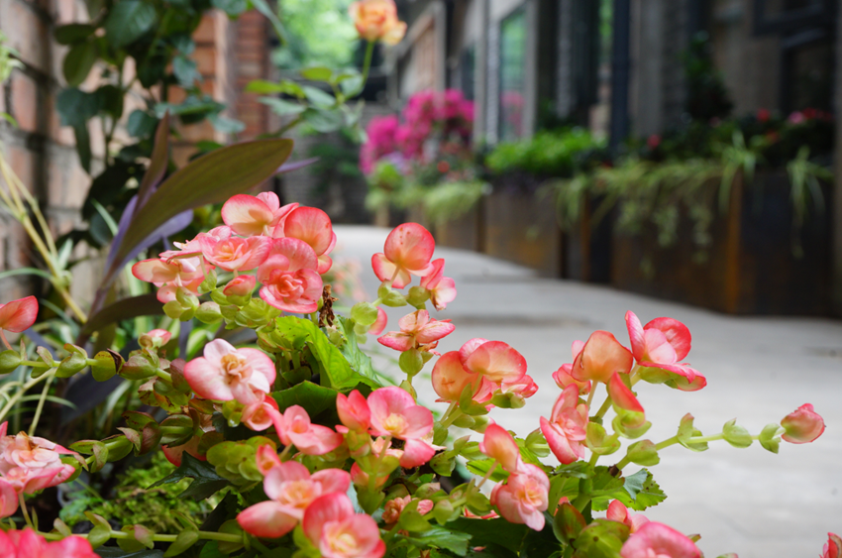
Q1. The pink and white petal at pixel [266, 520]: how long in inches? Round it. Answer in a sentence.
A1. In real life, the pink and white petal at pixel [266, 520] is about 1 inch long.

Q2. Estimate the actual length of the pink flower at pixel [289, 498]. (in inches) Round it. Answer in a sentence.
A2. In real life, the pink flower at pixel [289, 498] is about 2 inches long.

Q3. Which of the leaf at pixel [207, 183] and the pink and white petal at pixel [266, 520] is the camera farther from? Answer in a sentence.
A3. Measured from the camera, the farther of the leaf at pixel [207, 183] and the pink and white petal at pixel [266, 520] is the leaf.

